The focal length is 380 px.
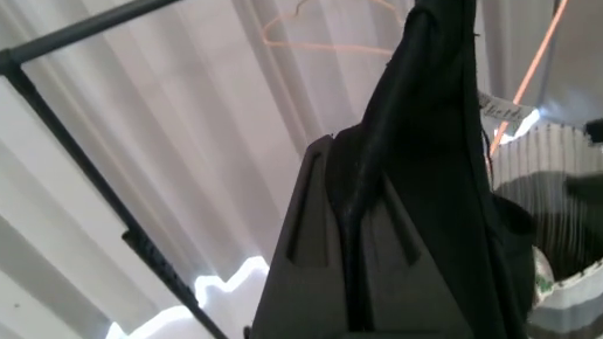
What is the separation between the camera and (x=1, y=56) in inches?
20.75

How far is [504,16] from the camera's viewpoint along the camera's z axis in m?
1.412

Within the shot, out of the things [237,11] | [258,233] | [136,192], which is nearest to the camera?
[237,11]

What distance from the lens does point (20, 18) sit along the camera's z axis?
91.4cm

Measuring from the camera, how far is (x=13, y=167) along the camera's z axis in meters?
1.062

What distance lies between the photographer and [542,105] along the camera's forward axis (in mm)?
1737

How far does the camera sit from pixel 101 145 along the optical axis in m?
1.138

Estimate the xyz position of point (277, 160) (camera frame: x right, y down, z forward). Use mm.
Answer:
(-82, -30, 1362)

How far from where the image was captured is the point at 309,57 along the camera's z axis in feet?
3.924

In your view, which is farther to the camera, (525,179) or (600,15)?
(600,15)

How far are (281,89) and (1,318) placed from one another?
1.183m

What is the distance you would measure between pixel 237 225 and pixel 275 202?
0.534 feet

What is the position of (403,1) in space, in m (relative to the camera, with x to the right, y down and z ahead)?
(0.333, -0.542, 1.211)

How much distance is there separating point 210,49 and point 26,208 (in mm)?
724

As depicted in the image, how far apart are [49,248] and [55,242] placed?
3.0 centimetres

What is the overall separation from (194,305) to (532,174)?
1023mm

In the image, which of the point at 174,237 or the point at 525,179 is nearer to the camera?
the point at 525,179

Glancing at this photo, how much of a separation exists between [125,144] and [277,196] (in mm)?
559

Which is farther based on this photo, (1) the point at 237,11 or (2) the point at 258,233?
(2) the point at 258,233

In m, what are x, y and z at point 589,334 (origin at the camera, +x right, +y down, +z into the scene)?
(0.747, 0.428, 0.979)

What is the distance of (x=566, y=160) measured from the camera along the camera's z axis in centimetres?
108.3

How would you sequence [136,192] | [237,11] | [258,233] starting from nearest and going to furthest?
1. [237,11]
2. [136,192]
3. [258,233]

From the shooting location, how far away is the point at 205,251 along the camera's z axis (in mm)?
1450
